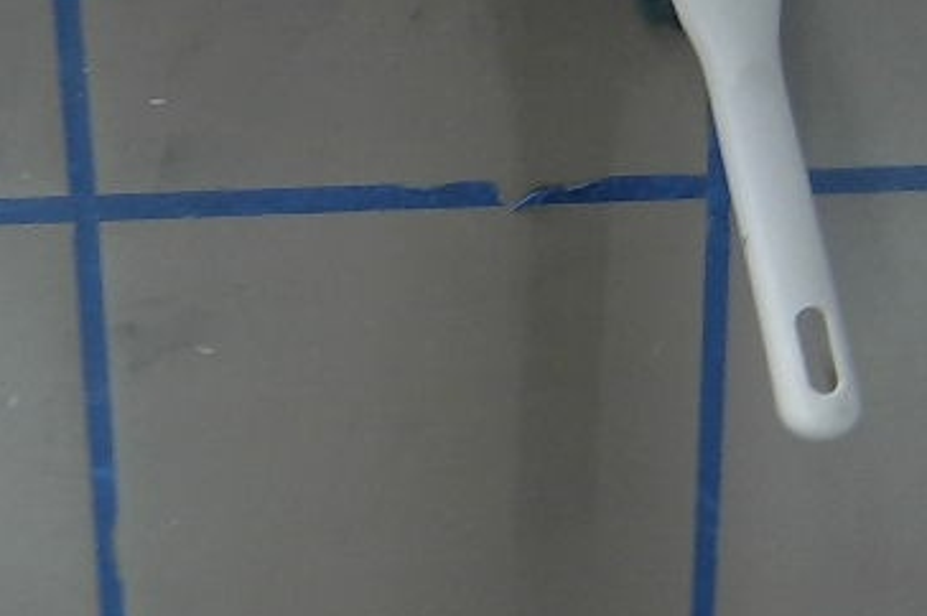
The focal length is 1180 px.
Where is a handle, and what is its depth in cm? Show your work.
Pixel: (795, 301)
Opposite edges: (745, 63), (826, 436)
Size in the image = sqrt((826 - 745)^2 + (436 - 63)^2) = 382 px
True size: about 12.0 cm
Depth = focal length * true size / size in the image = 1180 * 12.0 / 382 = 37.1 cm
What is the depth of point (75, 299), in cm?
43.9
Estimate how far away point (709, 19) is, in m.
0.378
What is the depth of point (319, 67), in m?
0.427
